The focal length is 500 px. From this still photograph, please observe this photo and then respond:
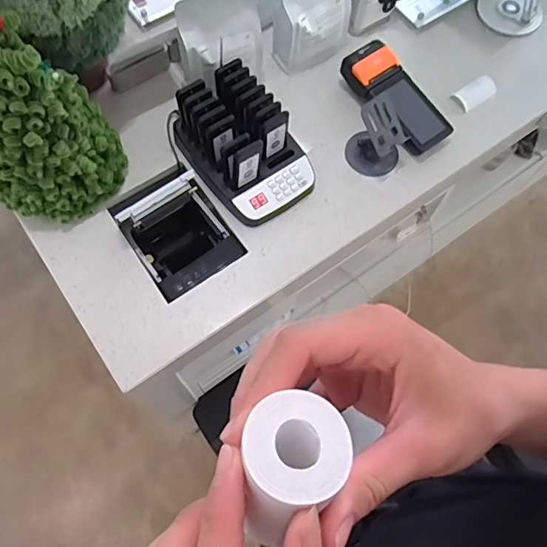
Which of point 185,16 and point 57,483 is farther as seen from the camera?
point 57,483

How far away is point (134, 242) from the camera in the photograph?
2.519 ft

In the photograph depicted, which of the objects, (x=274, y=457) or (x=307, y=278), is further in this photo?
(x=307, y=278)

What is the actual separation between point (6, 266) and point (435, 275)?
1.28 metres

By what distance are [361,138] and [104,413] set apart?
1.04 metres

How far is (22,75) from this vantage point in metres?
0.59

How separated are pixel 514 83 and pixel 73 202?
0.81 m

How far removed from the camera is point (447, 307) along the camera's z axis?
4.399 feet

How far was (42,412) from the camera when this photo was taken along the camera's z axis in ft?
4.46

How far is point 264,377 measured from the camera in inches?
9.01

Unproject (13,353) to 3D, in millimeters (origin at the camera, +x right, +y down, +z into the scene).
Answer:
(-736, 227, 1427)

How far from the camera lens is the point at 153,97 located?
0.90m

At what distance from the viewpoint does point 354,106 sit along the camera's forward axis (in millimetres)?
852

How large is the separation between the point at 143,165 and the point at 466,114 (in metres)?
0.54

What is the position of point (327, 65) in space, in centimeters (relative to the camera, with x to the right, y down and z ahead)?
(9.4, -35.9, 86.9)

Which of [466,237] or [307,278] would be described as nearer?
[307,278]

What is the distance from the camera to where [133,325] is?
27.92 inches

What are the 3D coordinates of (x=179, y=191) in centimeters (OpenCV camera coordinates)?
(-13.4, -11.7, 72.4)

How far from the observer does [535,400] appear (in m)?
0.28

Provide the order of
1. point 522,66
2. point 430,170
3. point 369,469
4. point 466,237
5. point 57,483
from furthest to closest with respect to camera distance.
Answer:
point 466,237 → point 57,483 → point 522,66 → point 430,170 → point 369,469

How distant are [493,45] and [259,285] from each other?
0.63 meters

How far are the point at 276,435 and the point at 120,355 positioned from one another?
539mm

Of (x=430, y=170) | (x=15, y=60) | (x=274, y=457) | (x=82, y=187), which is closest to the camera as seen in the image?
(x=274, y=457)
